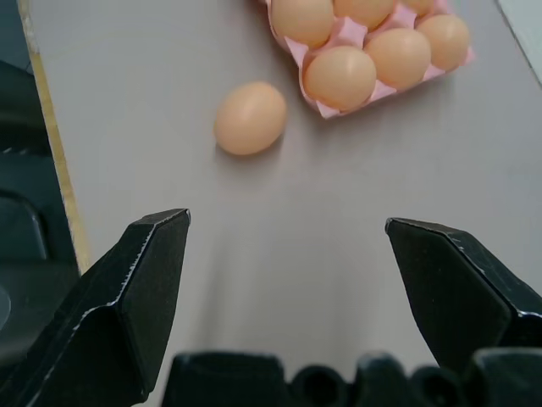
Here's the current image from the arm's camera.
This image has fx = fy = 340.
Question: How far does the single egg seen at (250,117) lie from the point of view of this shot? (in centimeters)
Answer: 19.1 cm

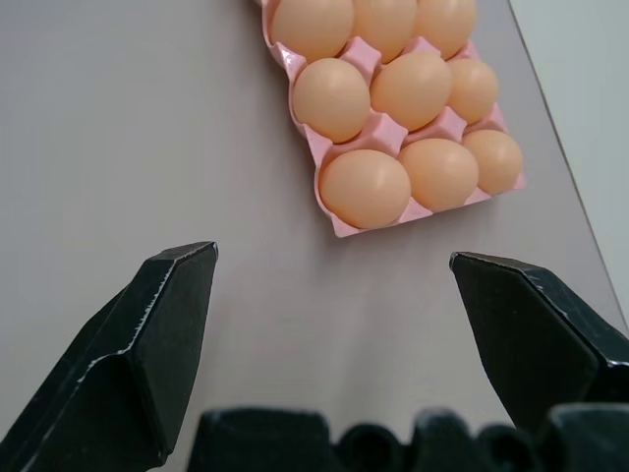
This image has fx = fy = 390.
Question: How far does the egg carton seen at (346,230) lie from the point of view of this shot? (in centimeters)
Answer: 18.4 cm

